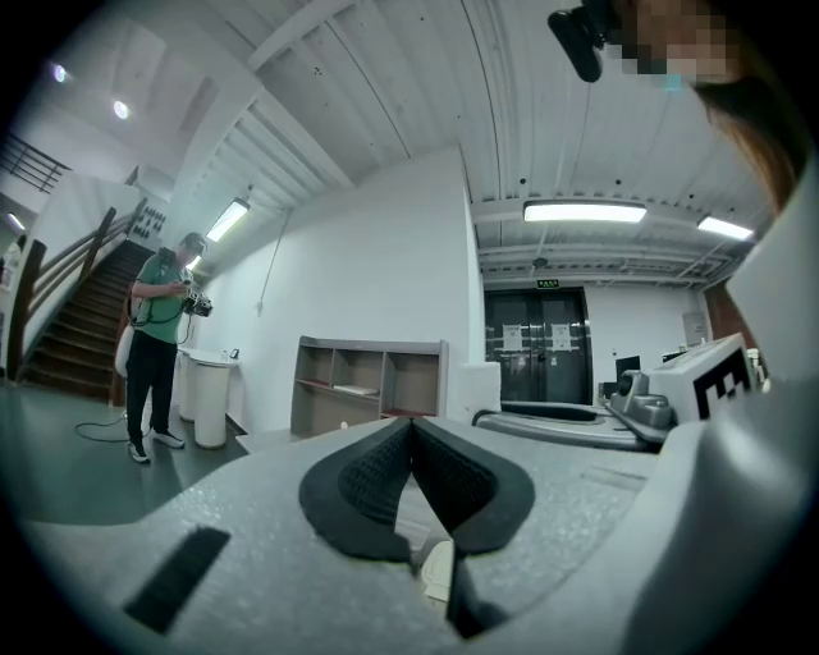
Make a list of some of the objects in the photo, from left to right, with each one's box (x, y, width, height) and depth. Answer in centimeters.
gray wooden shelf: [290, 336, 158, 100], 90.2 cm
black double door: [485, 289, 107, 115], 302.6 cm

